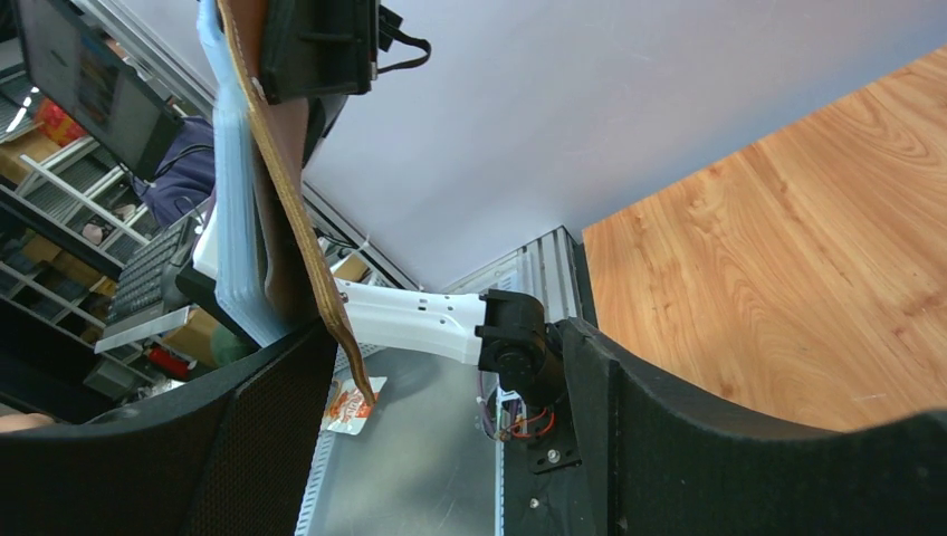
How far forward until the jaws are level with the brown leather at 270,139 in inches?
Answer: 0.7 inches
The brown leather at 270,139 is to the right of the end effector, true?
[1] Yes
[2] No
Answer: [2]
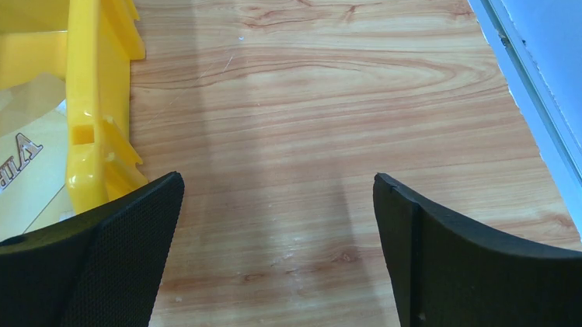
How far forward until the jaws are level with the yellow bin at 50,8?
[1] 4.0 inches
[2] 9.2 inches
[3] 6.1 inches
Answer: [1]
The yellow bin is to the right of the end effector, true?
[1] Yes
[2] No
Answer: [2]
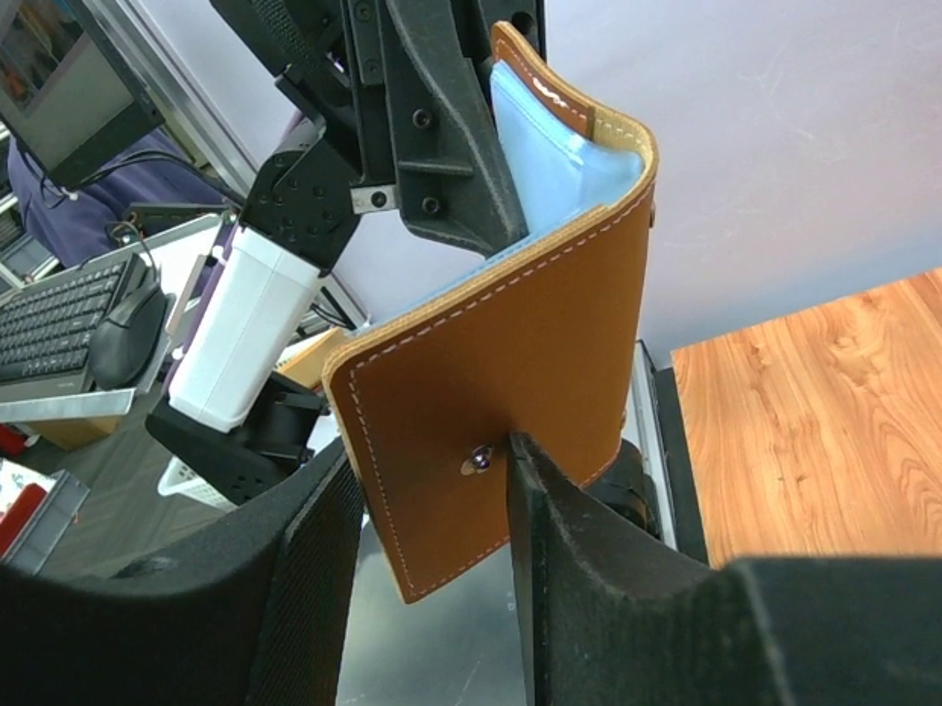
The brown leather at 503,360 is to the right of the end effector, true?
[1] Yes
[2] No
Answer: [1]
